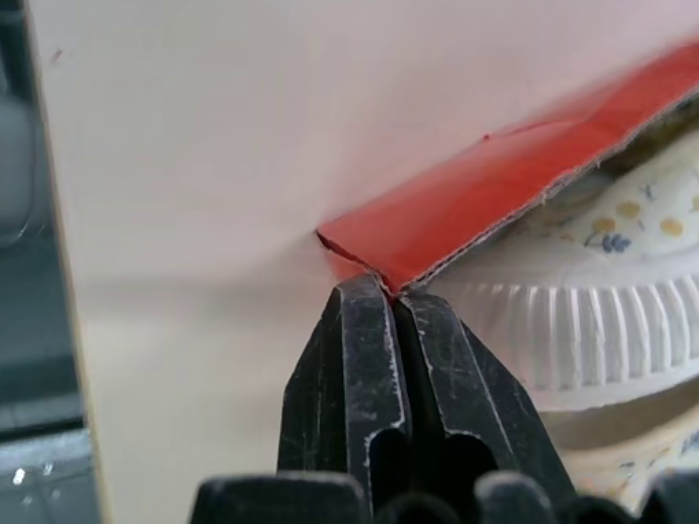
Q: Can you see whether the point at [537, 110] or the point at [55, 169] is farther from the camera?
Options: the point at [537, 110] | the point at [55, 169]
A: the point at [537, 110]
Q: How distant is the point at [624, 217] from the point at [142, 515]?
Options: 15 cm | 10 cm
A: 15 cm
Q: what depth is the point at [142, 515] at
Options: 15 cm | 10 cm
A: 15 cm
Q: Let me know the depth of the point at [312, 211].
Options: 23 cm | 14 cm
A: 14 cm
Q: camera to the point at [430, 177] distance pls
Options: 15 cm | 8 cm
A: 15 cm
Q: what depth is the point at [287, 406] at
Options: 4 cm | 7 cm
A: 7 cm
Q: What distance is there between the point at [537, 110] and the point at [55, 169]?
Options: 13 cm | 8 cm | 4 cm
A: 13 cm
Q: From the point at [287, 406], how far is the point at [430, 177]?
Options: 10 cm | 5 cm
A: 10 cm
